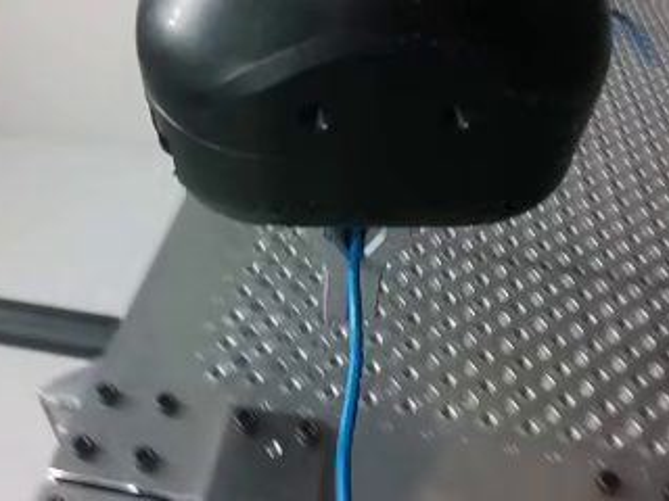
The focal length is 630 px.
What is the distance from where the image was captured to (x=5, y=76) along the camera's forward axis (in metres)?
1.548

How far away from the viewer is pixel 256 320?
1.176ft

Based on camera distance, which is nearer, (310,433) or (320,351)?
(310,433)

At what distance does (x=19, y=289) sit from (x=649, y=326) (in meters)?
1.226

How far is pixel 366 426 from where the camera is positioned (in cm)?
31.4

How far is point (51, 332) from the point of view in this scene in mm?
383

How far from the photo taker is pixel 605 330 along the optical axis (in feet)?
1.225

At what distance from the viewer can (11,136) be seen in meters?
1.655

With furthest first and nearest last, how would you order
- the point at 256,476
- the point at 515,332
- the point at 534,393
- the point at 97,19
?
1. the point at 97,19
2. the point at 515,332
3. the point at 534,393
4. the point at 256,476

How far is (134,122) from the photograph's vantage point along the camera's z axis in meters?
1.597

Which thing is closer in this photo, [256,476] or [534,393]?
[256,476]

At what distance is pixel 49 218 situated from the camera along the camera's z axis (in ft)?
4.719

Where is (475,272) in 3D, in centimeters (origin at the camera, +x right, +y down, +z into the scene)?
(8.8, 1.4, 40.1)

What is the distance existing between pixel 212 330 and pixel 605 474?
8.22 inches

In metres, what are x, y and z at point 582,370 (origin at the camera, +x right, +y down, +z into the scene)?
(0.133, 0.065, 0.351)

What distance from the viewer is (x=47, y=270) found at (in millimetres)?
1324

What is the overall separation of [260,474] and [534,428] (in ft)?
0.455

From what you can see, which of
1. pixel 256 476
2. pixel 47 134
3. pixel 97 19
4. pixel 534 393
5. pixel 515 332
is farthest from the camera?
pixel 47 134

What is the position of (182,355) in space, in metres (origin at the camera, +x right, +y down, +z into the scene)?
(-0.081, 0.057, 0.337)

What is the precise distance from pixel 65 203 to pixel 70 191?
0.048 metres

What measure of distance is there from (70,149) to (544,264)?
150.4 cm

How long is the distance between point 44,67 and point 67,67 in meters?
0.060

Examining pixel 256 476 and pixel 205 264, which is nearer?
pixel 256 476
